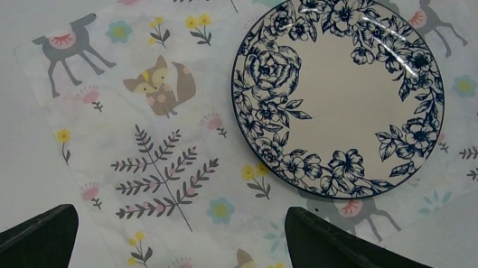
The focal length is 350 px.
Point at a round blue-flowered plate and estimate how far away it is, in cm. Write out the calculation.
Position in the image: (339, 98)
Endpoints: (232, 95), (443, 95)
Size in pixels = 443 - 232 = 211 px
Actual size ≈ 21.5 cm
Distance = focal length × actual size / size in pixels = 350 × 21.5 / 211 = 35.7 cm
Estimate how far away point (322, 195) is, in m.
0.336
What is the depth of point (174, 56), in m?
0.367
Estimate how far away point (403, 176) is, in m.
0.345
